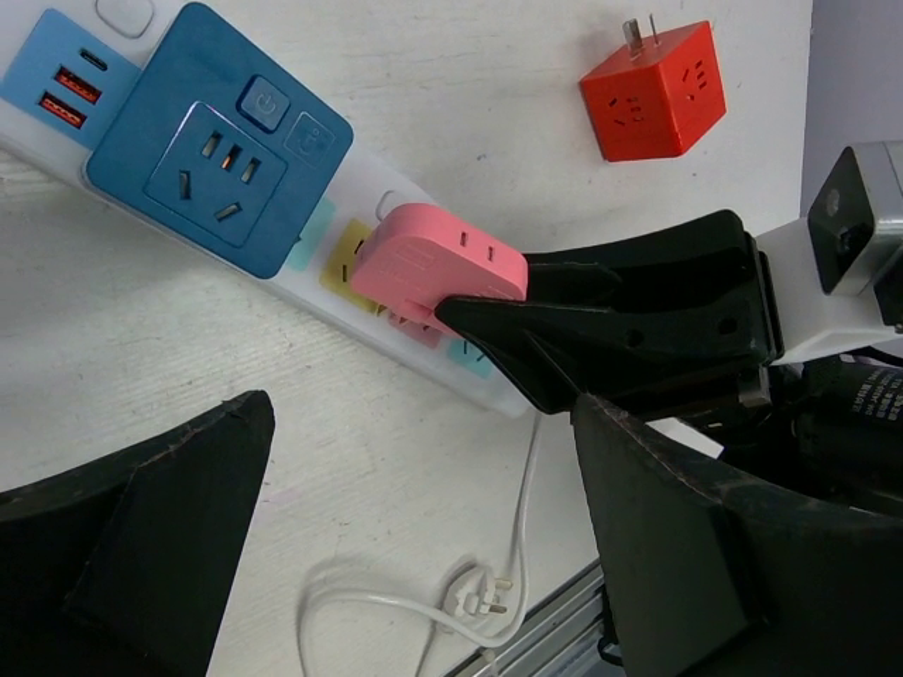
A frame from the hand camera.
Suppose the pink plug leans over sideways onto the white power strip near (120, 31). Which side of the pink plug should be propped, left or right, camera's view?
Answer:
left
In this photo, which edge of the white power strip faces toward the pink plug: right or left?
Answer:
right
